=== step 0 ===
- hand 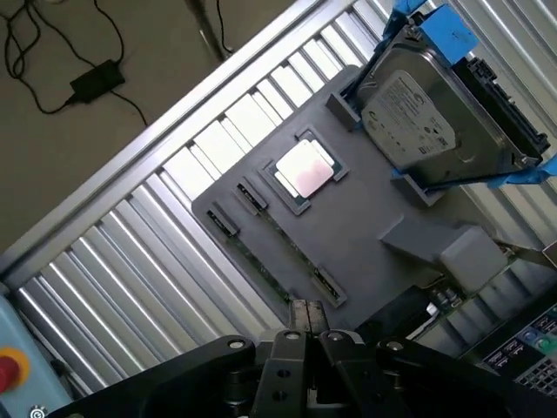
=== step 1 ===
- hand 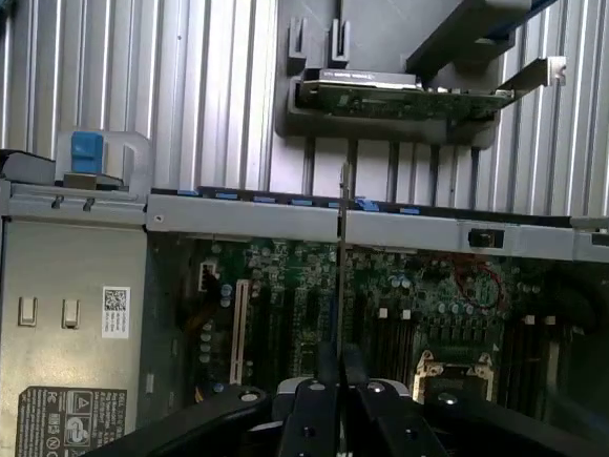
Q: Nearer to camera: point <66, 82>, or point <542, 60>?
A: point <542, 60>
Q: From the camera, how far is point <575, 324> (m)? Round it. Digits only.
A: 0.36
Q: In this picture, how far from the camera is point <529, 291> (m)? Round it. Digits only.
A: 0.38
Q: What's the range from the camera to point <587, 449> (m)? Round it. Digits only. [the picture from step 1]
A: 0.08
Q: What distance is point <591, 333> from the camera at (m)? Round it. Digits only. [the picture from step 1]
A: 0.34
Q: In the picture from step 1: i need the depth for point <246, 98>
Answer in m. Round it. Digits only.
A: 0.37
